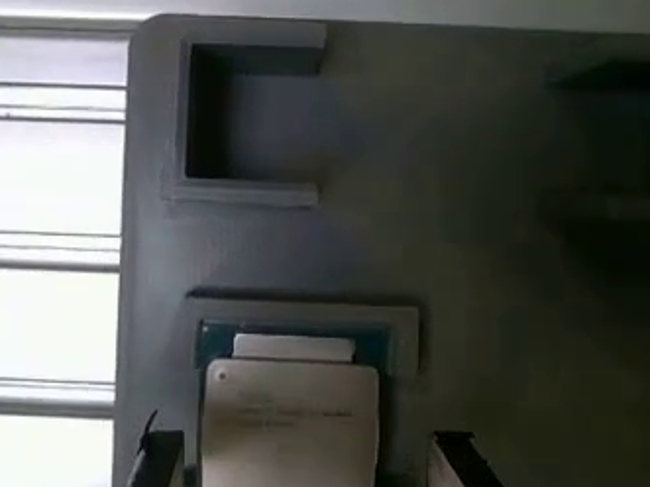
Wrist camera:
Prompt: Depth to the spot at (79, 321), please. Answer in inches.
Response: 8.0 in.

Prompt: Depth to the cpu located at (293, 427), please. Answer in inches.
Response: 7.4 in.

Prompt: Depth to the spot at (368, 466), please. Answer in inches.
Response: 7.5 in.

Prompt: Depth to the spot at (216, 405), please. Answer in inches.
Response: 7.3 in.

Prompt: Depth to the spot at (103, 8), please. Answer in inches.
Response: 7.8 in.

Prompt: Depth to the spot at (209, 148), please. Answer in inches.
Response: 7.5 in.

